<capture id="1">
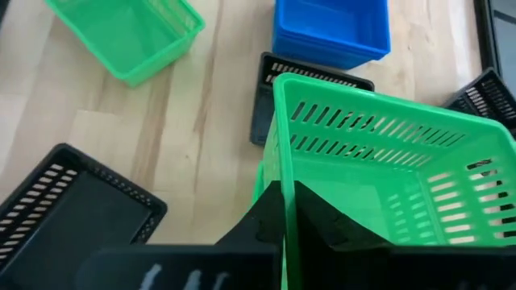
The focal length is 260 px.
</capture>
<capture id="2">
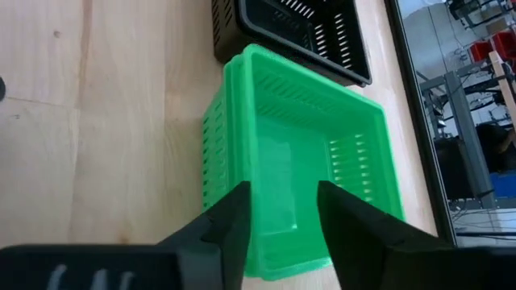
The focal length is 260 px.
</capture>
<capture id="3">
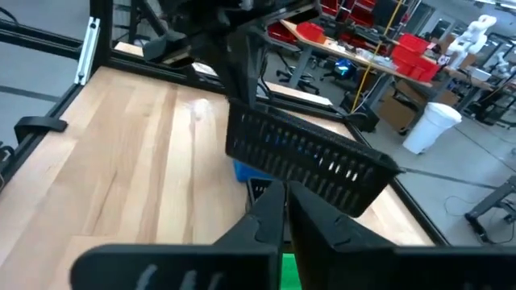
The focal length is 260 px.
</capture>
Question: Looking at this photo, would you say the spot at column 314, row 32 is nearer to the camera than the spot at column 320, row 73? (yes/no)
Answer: yes

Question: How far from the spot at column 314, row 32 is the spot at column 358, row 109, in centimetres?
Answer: about 103.7 cm

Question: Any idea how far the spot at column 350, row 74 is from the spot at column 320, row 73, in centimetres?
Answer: about 49.7 cm

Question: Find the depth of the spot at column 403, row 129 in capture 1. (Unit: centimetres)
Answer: about 15.9 cm

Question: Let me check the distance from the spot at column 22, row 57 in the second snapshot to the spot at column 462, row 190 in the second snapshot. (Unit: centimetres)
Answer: about 239.5 cm

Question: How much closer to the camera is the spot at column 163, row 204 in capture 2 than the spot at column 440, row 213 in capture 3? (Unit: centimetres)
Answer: 191.6 cm

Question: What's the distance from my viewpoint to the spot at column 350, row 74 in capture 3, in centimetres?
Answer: about 380.4 cm

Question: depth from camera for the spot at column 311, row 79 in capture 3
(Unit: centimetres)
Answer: about 358.7 cm

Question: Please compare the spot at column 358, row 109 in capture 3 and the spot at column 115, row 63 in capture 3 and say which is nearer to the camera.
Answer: the spot at column 115, row 63 in capture 3

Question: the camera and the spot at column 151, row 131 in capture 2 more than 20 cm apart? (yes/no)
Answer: no

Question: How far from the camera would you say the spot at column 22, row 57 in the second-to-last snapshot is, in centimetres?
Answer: about 13.0 cm

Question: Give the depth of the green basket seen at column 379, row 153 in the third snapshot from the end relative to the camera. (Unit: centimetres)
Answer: about 17.9 cm

